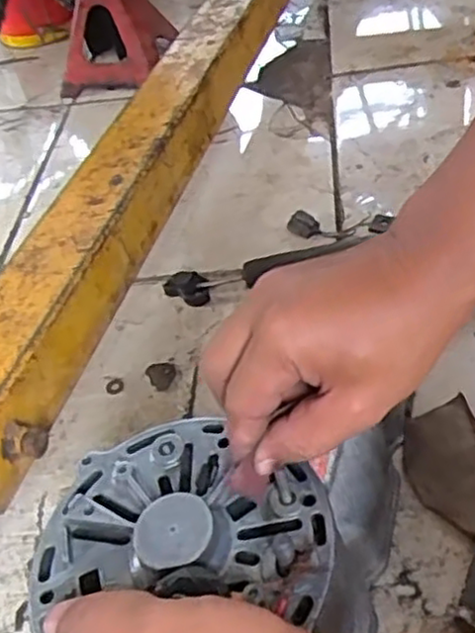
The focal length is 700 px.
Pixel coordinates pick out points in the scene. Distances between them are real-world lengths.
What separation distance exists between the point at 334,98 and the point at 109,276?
0.509 meters

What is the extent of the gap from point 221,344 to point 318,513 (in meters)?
0.088

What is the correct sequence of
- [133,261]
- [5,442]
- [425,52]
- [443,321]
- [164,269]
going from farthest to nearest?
[425,52], [164,269], [133,261], [5,442], [443,321]

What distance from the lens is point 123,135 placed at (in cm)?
67.9

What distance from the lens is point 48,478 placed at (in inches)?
24.86

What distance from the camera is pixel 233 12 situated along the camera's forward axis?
0.808m

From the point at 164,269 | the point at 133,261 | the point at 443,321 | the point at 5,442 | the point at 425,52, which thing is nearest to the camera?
the point at 443,321

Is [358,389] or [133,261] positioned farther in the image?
[133,261]

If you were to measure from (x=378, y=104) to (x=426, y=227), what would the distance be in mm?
688

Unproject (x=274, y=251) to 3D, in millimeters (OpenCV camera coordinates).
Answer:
(41, -71, 756)

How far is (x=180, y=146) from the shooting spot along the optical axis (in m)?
0.696

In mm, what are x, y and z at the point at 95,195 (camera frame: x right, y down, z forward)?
(-125, -108, 623)

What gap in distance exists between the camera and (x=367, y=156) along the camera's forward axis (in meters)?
0.854

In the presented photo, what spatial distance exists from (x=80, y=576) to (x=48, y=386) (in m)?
0.240

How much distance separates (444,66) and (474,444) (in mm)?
588

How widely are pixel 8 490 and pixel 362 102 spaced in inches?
26.79

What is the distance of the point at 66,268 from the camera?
56.3 centimetres

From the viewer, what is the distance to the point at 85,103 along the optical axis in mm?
1048

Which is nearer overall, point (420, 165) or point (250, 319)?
point (250, 319)

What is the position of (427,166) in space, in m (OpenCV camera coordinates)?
(0.229, -0.180, 0.816)

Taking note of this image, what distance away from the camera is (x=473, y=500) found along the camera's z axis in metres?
0.542

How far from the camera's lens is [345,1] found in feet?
3.622

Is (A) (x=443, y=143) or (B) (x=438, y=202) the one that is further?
(A) (x=443, y=143)
